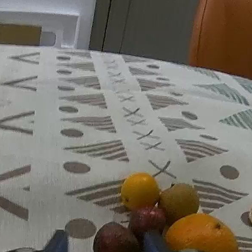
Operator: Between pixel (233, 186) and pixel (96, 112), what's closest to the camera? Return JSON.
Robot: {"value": "pixel (233, 186)"}
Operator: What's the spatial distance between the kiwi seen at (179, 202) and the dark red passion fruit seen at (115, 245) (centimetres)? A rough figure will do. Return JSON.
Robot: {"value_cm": 5}
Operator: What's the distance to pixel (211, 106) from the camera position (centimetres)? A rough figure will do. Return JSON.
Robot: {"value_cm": 36}
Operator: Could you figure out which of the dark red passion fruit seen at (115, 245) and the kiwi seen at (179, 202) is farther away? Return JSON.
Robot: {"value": "kiwi"}
